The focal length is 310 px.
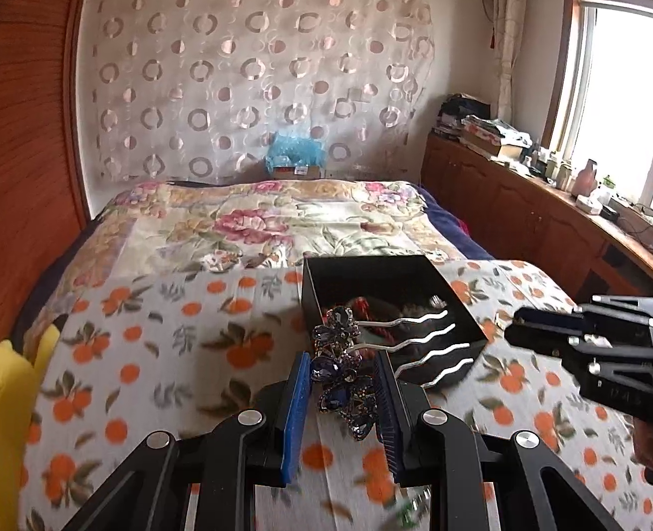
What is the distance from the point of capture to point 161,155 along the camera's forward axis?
1.715 metres

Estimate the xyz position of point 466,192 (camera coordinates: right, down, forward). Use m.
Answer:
(0.884, -0.475, 1.777)

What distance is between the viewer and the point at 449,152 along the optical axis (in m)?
1.889

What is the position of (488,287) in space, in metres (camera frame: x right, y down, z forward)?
(0.219, 0.028, 0.376)

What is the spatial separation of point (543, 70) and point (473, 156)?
86.8 centimetres

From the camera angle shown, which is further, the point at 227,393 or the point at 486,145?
the point at 486,145

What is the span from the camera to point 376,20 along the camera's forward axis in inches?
59.86

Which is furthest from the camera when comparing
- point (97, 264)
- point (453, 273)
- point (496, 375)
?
point (97, 264)

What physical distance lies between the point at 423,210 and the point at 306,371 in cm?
131.2

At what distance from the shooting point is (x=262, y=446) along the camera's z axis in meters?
0.068

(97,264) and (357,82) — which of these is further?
(357,82)

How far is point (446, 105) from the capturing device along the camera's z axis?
191.3 cm

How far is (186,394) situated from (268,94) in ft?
6.334

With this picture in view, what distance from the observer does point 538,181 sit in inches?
51.53

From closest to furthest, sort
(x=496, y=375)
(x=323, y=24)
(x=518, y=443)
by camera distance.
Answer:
(x=518, y=443) → (x=496, y=375) → (x=323, y=24)

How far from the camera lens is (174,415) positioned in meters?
0.194

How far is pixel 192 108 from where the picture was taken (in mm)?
1613

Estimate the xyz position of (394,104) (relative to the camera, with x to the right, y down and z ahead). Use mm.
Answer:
(454, -1118, 1880)

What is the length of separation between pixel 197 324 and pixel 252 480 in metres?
0.240

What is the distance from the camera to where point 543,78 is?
1.354 m

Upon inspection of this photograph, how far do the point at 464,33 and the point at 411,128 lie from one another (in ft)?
3.047

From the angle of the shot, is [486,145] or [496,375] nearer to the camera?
[496,375]

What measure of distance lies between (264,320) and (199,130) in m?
1.847
